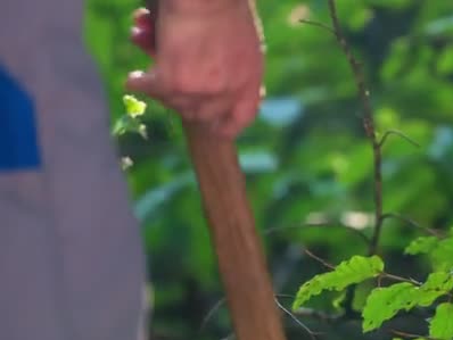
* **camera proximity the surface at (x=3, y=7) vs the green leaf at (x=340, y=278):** surface at (x=3, y=7)
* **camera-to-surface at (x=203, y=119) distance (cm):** 165
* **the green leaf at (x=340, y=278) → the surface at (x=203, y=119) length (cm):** 42
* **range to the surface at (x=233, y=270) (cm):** 166
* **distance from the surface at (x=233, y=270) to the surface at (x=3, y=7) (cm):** 27
